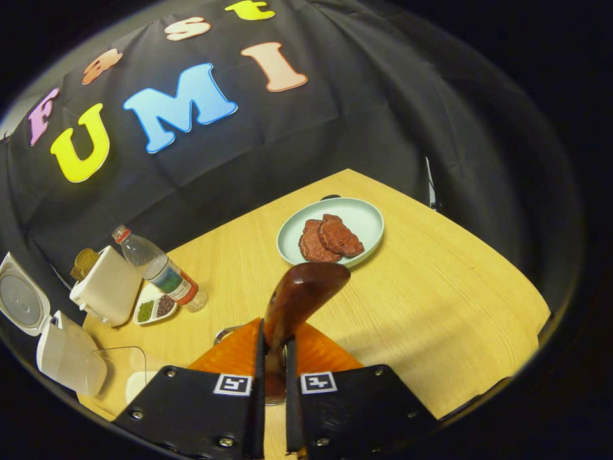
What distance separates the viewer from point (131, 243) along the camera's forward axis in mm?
235

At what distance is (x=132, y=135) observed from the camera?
0.472 metres

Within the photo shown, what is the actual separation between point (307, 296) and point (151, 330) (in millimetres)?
456

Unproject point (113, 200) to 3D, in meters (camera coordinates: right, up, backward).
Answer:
(-0.763, 0.142, -0.547)

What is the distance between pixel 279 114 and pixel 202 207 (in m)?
0.492

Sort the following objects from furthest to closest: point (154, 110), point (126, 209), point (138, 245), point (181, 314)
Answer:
1. point (126, 209)
2. point (154, 110)
3. point (181, 314)
4. point (138, 245)

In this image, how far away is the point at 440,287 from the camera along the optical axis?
0.736ft

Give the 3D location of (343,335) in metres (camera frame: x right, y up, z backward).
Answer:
(0.051, -0.147, -0.222)

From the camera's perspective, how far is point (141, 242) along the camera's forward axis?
0.250 meters

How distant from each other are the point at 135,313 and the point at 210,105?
0.777m

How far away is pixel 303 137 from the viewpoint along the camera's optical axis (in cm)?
68.5

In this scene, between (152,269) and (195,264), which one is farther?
(195,264)

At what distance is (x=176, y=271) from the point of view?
296 mm

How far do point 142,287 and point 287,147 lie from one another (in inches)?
28.55

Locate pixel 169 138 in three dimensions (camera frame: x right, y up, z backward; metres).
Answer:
(-0.470, 0.381, -0.543)

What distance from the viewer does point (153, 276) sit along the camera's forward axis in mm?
259

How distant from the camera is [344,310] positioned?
0.254 m

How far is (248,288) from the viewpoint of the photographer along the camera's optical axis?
0.346 metres

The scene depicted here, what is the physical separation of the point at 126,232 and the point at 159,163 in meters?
0.510

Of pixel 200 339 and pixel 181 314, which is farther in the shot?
pixel 181 314

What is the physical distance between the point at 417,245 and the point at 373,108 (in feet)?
2.247

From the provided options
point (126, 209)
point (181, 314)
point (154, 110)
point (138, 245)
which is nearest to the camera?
point (138, 245)

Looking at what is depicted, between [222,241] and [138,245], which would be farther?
[222,241]
